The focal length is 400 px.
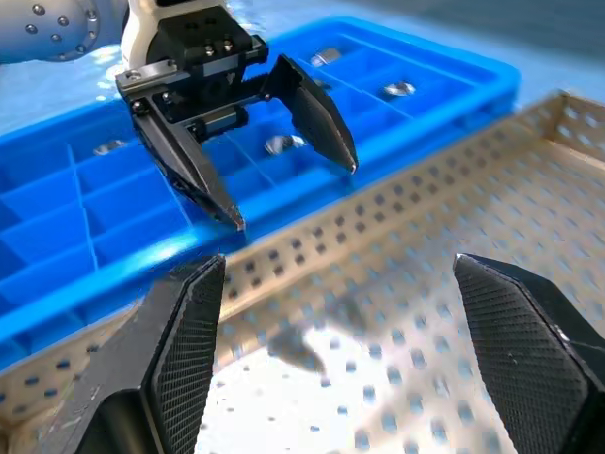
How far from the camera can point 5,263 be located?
22.4cm

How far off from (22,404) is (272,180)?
0.176 m

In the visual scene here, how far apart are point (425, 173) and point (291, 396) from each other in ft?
0.508

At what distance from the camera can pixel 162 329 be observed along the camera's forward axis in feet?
0.218

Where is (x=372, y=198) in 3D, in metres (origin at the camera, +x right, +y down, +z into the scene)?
(0.041, -0.017, 0.232)

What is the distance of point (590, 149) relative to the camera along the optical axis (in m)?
0.269

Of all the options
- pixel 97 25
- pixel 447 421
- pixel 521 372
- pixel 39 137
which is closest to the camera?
pixel 521 372

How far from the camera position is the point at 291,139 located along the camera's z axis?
286 mm

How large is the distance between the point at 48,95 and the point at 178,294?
59.1 cm

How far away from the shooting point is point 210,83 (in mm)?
191

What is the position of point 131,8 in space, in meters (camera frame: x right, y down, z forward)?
(-0.079, -0.101, 0.176)

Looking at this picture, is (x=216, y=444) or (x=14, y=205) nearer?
(x=216, y=444)

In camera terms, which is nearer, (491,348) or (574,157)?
(491,348)

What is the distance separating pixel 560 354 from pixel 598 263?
0.605 feet

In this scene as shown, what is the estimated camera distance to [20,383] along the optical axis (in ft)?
0.562

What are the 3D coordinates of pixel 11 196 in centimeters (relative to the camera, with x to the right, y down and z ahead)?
(-20.6, -2.2, 27.0)

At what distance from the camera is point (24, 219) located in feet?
0.917

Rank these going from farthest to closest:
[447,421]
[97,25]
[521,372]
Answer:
[97,25], [447,421], [521,372]

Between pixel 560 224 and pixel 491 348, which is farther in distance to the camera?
pixel 560 224

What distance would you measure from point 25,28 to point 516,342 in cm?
26.0

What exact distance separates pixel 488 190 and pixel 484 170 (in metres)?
0.021

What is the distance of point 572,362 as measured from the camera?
62mm

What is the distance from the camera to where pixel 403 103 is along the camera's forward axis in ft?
0.961
